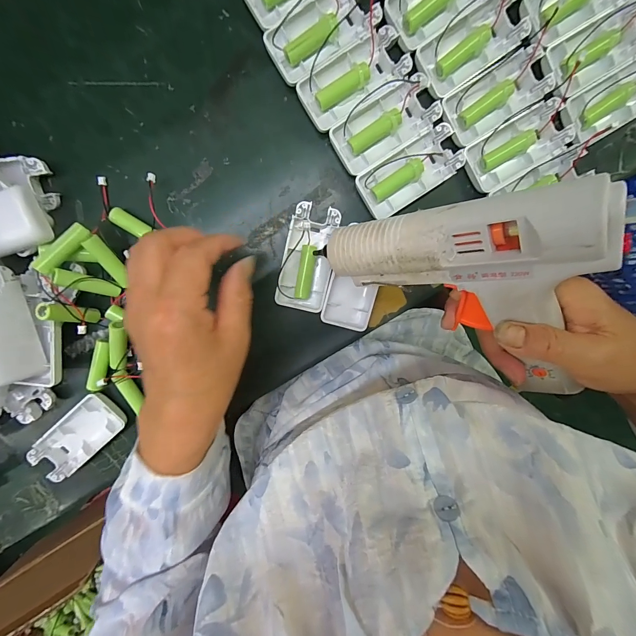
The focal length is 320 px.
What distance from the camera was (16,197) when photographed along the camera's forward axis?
24.3 cm

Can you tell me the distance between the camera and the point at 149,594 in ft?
0.748

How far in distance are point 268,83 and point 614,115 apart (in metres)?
0.312

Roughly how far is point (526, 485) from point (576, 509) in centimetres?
2.7

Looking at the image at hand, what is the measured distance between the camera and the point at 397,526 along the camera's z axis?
0.577 ft

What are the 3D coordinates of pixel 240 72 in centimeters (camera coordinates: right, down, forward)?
(-6.8, -21.3, 27.7)

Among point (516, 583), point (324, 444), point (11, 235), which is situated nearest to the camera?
point (516, 583)

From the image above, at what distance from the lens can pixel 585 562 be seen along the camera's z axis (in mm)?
142

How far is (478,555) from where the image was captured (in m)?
0.157

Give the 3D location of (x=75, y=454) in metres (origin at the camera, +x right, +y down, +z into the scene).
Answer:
(-0.247, 0.139, 0.324)

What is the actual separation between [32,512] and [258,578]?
0.292 m

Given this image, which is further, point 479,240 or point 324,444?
point 324,444

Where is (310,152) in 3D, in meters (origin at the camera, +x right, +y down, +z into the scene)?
(-0.007, -0.150, 0.290)

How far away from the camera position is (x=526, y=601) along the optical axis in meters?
0.144

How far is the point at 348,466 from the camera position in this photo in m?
0.220

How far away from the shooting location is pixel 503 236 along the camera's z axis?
0.586 ft

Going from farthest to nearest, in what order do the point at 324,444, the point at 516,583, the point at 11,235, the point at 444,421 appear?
1. the point at 11,235
2. the point at 324,444
3. the point at 444,421
4. the point at 516,583

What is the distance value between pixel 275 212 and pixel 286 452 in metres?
0.207

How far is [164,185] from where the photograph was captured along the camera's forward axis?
0.955ft

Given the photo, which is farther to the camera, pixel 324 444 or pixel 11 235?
pixel 11 235

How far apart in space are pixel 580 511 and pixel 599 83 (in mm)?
334

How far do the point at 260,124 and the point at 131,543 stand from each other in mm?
353

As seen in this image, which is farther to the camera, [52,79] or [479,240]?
[52,79]
